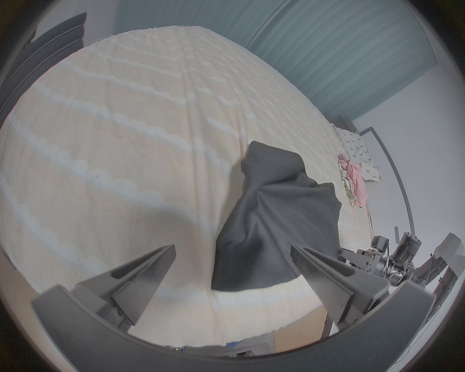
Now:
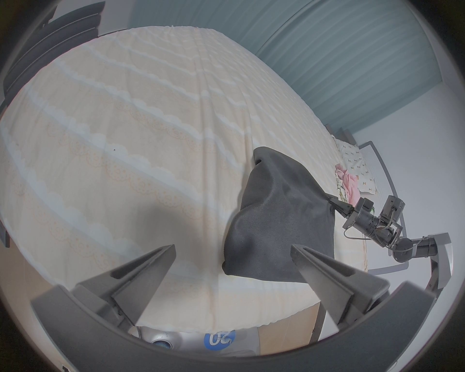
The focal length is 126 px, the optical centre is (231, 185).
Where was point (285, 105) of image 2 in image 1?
[281, 98]
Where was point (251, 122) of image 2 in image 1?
[246, 122]
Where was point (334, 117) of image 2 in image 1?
[332, 105]
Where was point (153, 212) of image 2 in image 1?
[146, 241]
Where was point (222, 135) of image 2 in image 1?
[214, 141]
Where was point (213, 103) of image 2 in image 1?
[201, 106]
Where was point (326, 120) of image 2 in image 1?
[325, 108]
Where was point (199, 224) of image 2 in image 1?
[195, 247]
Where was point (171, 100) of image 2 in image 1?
[154, 109]
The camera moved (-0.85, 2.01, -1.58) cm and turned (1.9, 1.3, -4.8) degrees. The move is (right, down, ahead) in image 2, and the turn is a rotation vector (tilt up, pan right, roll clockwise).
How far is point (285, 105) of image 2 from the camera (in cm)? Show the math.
Match in image 1: (281, 98)
Lens distortion: too large to triangulate
Depth: about 46.6 cm
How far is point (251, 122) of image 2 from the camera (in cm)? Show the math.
Match in image 1: (246, 122)
Lens distortion: too large to triangulate
Depth: about 24.8 cm
